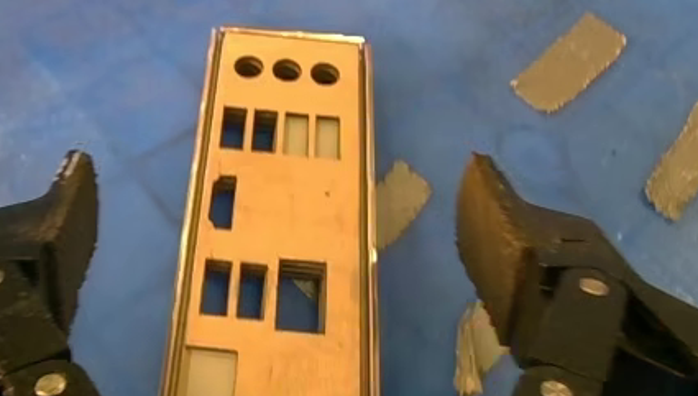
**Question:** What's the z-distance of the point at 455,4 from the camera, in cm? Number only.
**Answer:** 26.2

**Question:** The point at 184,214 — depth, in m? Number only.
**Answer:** 0.184

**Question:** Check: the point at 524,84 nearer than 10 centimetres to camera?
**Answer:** no

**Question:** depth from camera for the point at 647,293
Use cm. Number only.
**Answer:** 12.3

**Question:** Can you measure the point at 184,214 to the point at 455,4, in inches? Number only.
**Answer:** 5.3

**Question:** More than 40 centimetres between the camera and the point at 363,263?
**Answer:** no

